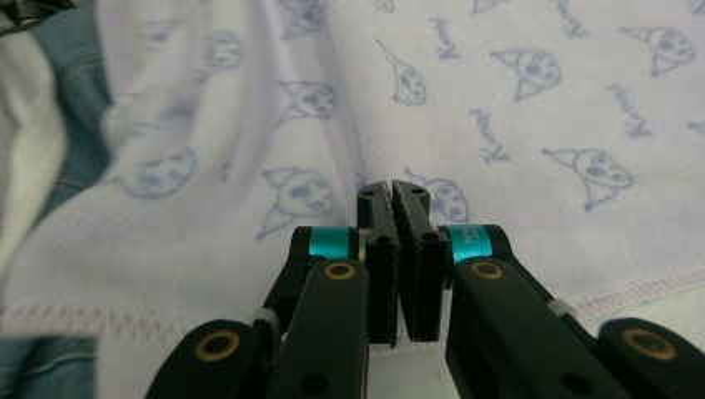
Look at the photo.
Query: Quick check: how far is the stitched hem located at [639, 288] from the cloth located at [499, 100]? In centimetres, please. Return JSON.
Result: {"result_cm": 10.2}
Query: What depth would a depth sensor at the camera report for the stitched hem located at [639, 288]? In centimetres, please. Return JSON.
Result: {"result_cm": 13.8}
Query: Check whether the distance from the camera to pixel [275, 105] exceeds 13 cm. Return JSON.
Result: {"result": true}
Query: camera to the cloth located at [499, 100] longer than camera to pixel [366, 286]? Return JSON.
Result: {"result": true}
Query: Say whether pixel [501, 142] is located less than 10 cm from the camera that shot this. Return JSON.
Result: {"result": false}
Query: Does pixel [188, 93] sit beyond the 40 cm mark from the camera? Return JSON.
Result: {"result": false}
